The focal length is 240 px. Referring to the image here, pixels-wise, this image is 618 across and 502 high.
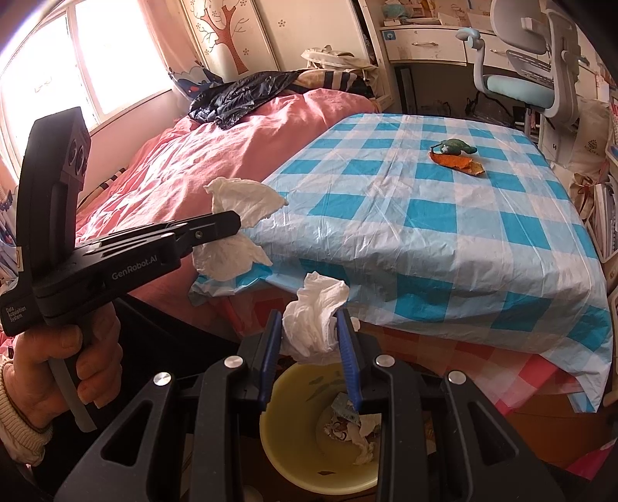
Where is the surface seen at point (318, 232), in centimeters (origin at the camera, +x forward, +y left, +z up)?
(24.7, -1.0, 2.9)

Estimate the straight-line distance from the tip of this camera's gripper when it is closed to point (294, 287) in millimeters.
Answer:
163

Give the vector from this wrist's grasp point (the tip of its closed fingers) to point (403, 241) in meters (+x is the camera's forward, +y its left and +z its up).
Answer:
(0.073, -0.084, 0.053)

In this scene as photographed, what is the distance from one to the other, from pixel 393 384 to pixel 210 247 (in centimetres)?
14.7

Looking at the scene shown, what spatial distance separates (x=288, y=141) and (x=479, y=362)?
0.549 meters

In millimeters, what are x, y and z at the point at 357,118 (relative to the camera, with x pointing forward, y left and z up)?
(540, -128, 372)

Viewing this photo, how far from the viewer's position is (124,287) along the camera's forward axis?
82 mm

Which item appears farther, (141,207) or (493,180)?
(141,207)

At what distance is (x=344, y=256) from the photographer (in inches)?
9.06

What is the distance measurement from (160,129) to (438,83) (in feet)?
6.196

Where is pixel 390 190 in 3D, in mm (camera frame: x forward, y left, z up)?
(272, -101, 85)

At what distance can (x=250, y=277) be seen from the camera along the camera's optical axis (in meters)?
0.322

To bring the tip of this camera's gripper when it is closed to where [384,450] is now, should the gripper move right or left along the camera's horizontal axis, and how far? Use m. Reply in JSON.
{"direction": "right", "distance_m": 0.017}

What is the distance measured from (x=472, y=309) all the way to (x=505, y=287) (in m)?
0.040

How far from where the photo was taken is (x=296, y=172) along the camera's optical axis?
0.373m

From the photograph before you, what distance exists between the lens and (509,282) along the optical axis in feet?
0.487

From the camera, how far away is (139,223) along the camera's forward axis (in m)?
0.338

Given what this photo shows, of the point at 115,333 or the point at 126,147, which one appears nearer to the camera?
the point at 115,333

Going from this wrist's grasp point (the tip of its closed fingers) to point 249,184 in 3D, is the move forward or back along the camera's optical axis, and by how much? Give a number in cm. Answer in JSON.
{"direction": "forward", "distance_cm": 4.9}

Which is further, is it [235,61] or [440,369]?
[235,61]

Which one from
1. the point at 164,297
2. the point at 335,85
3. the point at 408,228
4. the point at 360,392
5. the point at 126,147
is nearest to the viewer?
the point at 360,392

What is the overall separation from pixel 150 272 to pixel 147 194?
1.669ft

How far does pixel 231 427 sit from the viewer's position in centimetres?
4.8

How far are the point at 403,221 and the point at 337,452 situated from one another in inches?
18.63

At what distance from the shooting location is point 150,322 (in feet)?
0.817

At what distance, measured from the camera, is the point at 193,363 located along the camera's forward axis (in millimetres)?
280

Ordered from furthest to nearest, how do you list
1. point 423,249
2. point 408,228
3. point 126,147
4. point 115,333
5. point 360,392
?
point 126,147 → point 408,228 → point 423,249 → point 115,333 → point 360,392
